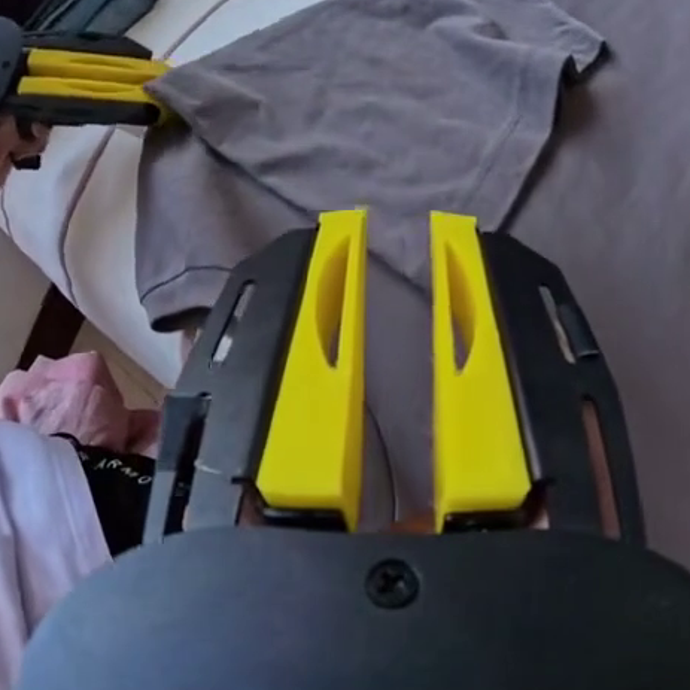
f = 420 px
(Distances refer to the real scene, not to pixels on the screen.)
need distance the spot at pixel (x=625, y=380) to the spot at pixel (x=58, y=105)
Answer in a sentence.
distance from the spot at pixel (x=625, y=380) to the spot at pixel (x=58, y=105) is roughly 13.6 inches

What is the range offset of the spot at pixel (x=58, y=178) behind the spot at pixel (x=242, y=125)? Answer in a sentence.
Depth-wise, the spot at pixel (x=58, y=178) exceeds the spot at pixel (x=242, y=125) by 3.3 inches.

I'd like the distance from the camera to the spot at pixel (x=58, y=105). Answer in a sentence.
Along the camera's viewing axis, the spot at pixel (x=58, y=105) is 7.9 inches out.

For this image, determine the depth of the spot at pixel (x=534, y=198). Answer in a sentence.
The spot at pixel (x=534, y=198) lies at roughly 7.1 inches from the camera.

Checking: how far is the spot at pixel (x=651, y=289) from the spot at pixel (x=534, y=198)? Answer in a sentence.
The distance from the spot at pixel (x=651, y=289) to the spot at pixel (x=534, y=198) is 2.8 inches.

